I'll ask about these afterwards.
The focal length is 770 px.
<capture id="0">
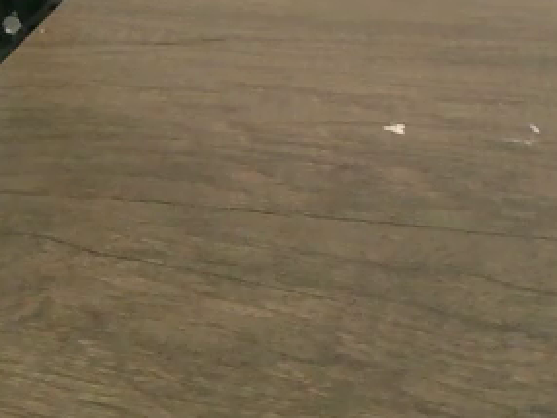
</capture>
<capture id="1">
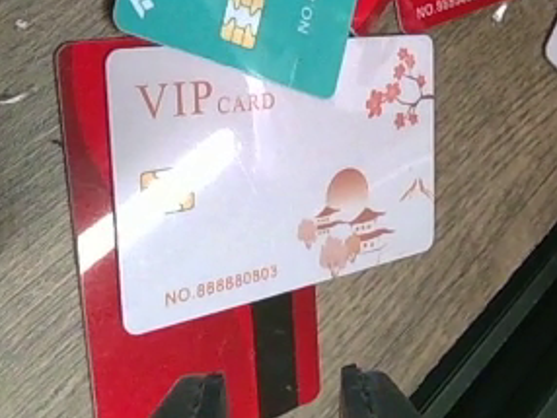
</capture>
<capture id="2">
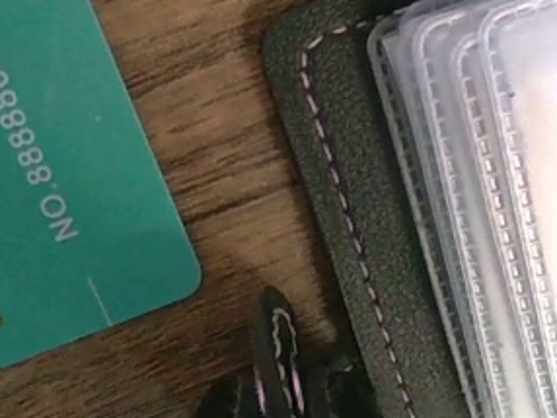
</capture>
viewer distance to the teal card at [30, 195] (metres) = 0.08
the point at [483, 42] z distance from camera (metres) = 0.08
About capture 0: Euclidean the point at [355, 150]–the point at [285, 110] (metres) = 0.05
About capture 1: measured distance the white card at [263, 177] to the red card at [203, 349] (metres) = 0.04
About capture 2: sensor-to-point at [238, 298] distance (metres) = 0.09
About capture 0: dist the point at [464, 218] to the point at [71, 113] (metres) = 0.19
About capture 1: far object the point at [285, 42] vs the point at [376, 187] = point at [376, 187]
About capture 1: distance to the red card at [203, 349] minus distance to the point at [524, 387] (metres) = -0.08
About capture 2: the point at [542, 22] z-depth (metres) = 0.08
